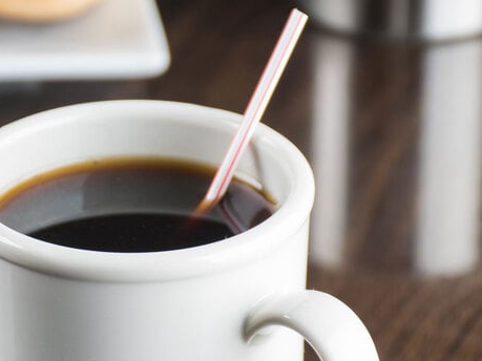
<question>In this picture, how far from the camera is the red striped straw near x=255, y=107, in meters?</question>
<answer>approx. 0.458 m</answer>
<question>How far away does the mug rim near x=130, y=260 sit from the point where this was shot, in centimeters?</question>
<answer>approx. 41.8 cm</answer>
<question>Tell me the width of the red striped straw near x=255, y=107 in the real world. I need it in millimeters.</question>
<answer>approx. 4 mm</answer>
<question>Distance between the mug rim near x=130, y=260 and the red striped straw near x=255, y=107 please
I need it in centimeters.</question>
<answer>approx. 6.2 cm</answer>
